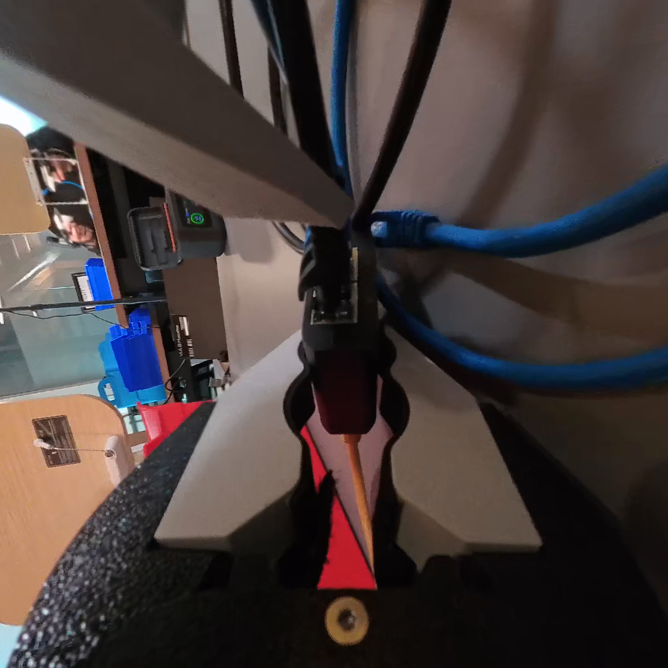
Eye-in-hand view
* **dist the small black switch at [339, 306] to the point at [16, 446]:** 57 cm
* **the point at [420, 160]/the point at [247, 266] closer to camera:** the point at [420, 160]
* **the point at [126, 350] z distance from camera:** 173 cm
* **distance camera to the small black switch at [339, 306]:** 10 cm
